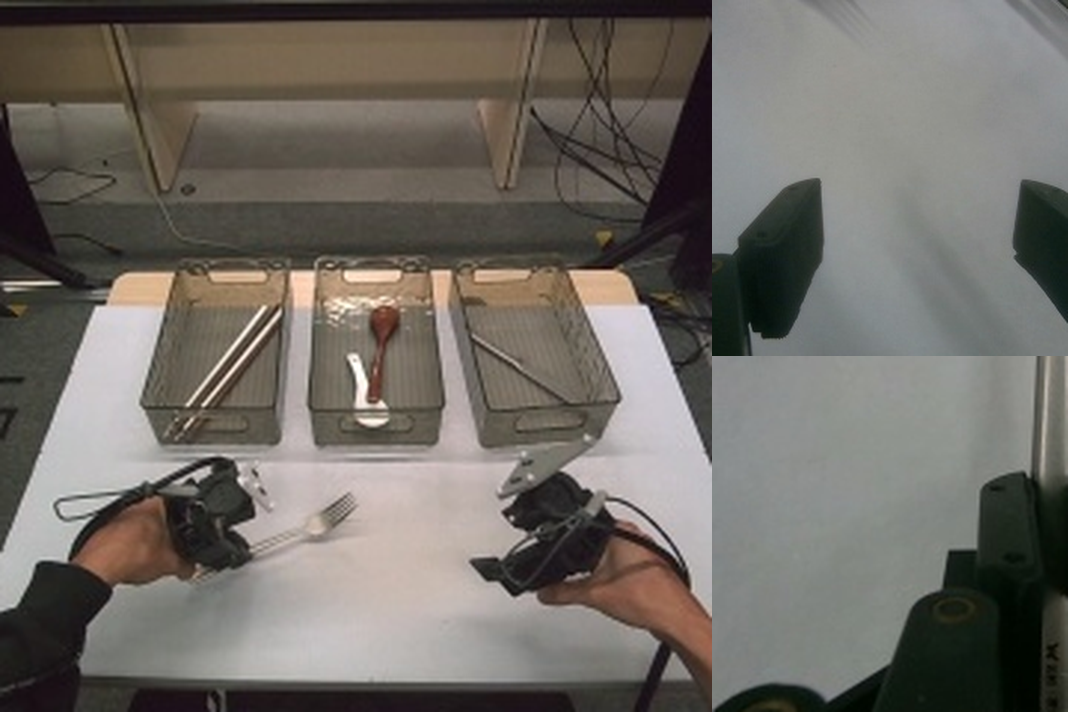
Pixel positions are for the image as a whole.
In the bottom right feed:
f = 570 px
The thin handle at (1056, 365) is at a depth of 9.9 cm.
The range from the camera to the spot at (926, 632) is 6.7 cm.
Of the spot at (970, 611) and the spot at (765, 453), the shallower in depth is the spot at (970, 611).
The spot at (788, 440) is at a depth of 12.7 cm.
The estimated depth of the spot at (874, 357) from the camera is 12.0 cm.
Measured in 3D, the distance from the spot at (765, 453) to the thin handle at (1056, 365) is 6.5 cm.
